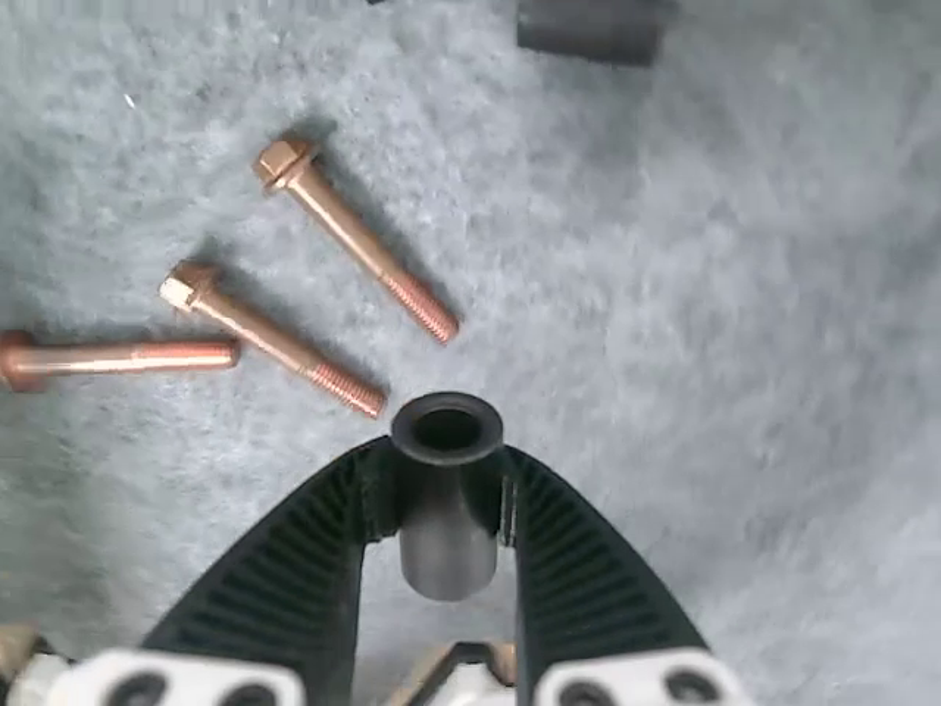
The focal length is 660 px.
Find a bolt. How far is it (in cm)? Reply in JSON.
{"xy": [187, 287], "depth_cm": 18.9}
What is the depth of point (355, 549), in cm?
10.3
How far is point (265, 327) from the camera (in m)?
0.20
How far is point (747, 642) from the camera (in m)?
0.27
